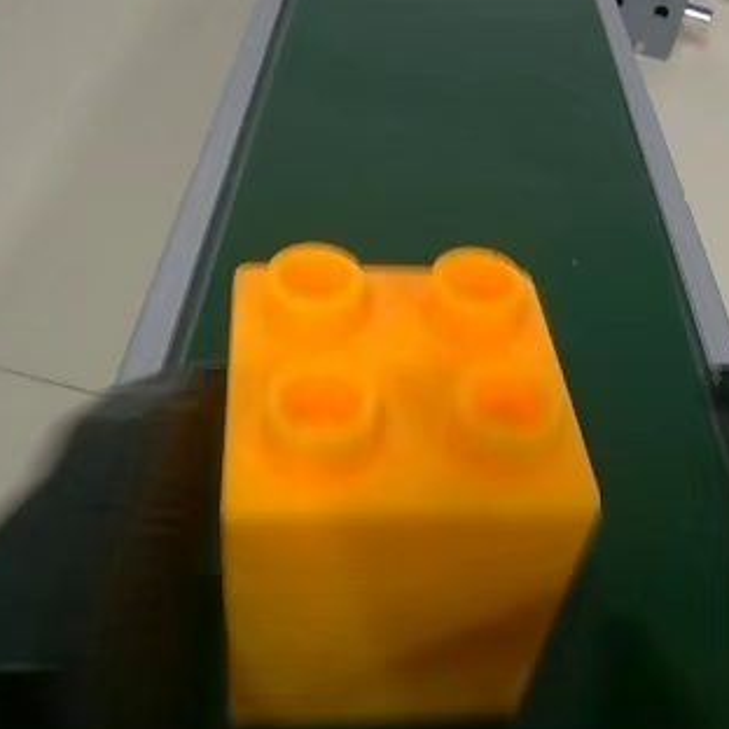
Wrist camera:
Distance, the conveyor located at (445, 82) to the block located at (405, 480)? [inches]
Roughly 5.1 in

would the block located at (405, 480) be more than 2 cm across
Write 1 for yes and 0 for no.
1

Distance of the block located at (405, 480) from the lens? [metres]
Roughly 0.078 m

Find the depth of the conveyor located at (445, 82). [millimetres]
Roughly 190 mm

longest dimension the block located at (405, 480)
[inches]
Roughly 1.8 in

